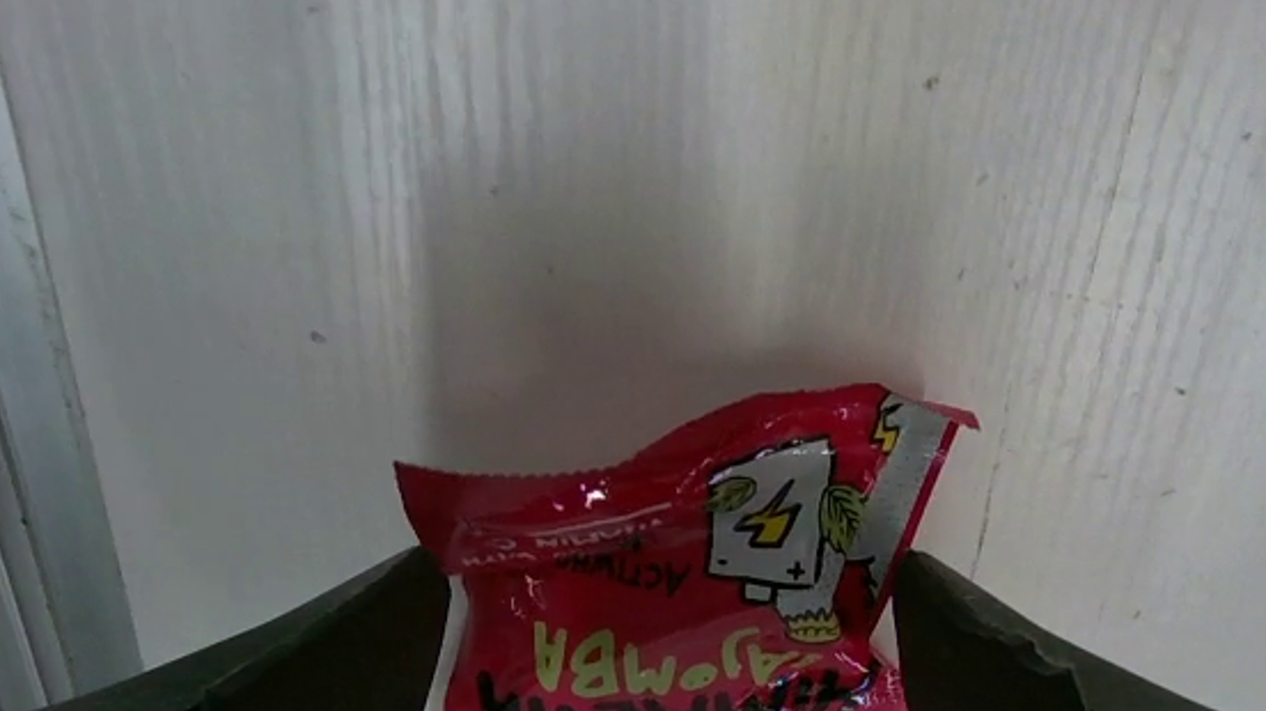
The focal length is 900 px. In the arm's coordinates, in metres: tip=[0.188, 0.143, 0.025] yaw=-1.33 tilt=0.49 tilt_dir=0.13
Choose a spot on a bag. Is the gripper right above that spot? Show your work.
Bag: pixel (675, 604)
Where the gripper would land: (666, 570)
Gap right in the image: about 0.001 m
Gap up in the image: about -0.004 m
Image right, in the arm's axes = (cos(yaw), sin(yaw)) = (cos(-1.33), sin(-1.33)) = (0.238, -0.971)
Image up, in the arm's axes = (-sin(yaw), cos(yaw)) = (0.971, 0.238)
Move = gap right * image right + gap up * image up = 0.001 * (0.238, -0.971) + (-0.004) * (0.971, 0.238) = (-0.004, -0.002) m
New position = tip + move = (0.188, 0.143) + (-0.004, -0.002) = (0.184, 0.141) m
Distance to move = sqrt((-0.004)^2 + (-0.002)^2) = 0.004 m
Lined up (within 0.02 m)? 0.004 < 0.02, so yes
